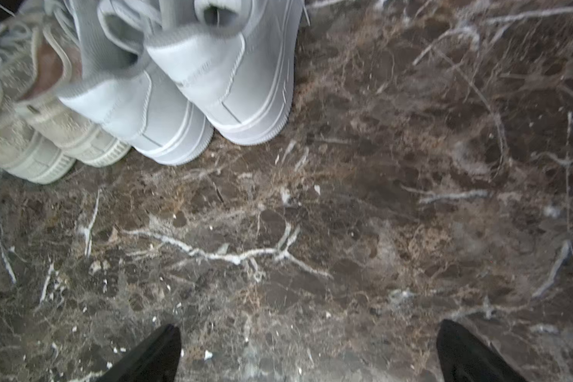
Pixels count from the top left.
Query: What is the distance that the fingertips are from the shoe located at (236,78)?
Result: 161 mm
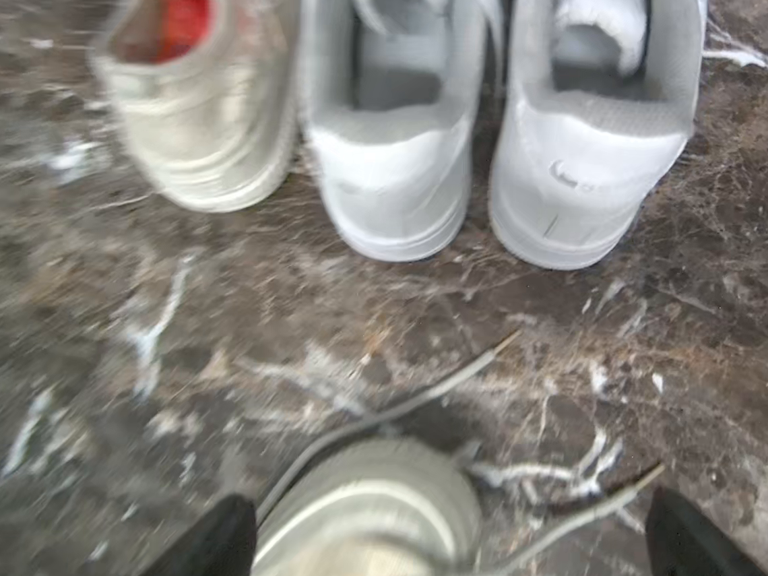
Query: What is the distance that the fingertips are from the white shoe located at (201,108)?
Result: 195 mm
